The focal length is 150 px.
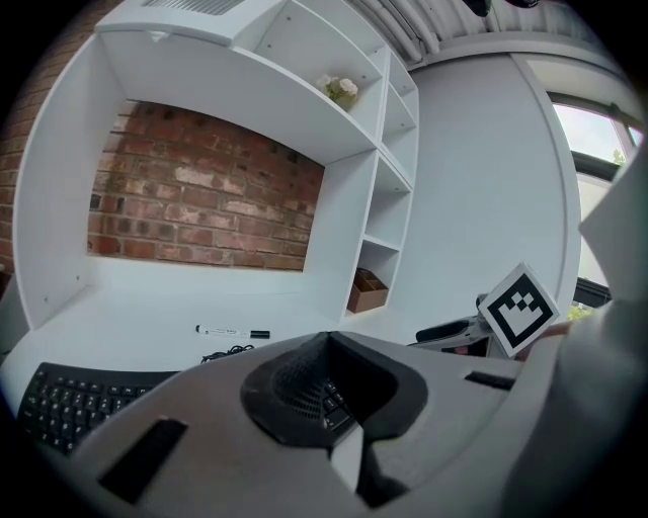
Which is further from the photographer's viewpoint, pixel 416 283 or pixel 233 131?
pixel 416 283

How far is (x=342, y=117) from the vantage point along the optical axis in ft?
0.91

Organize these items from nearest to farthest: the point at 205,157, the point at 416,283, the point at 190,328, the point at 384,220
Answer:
1. the point at 190,328
2. the point at 205,157
3. the point at 416,283
4. the point at 384,220

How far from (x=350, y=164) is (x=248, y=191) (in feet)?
1.14

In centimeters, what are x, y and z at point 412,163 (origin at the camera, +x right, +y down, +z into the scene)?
(37.1, -40.3, 54.0)

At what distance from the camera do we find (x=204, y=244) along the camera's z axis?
408mm

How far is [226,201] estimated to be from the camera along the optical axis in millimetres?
424

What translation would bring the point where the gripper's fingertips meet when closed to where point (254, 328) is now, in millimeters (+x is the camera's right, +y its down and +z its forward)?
(-163, 102, 191)

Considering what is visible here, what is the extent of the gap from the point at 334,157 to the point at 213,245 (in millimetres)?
497

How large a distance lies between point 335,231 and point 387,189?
333mm

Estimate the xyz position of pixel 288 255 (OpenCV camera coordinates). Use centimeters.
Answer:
(-15.1, -0.9, 61.1)

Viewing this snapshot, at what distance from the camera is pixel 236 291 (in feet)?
1.42

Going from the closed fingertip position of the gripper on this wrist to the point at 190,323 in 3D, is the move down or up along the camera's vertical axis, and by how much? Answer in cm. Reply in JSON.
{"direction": "down", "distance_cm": 8.2}

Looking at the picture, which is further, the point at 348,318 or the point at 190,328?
the point at 348,318

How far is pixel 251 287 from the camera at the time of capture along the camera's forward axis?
0.46 m

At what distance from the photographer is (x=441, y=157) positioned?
53.9cm

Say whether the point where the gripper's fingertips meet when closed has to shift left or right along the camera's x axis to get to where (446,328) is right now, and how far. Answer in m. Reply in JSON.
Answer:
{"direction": "right", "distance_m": 0.189}

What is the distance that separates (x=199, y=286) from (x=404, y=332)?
622mm

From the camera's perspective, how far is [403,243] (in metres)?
0.57

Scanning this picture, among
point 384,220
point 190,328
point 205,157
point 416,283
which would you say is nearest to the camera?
point 190,328

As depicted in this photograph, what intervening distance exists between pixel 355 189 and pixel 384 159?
13.0 centimetres

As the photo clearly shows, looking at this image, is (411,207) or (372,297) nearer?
(372,297)

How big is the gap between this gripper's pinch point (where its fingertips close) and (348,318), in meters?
0.36

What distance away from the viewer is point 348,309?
481 mm

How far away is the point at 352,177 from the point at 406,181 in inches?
9.37

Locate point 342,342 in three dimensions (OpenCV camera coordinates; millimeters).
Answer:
(11, 54, 90)

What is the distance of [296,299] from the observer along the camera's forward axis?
0.51 m
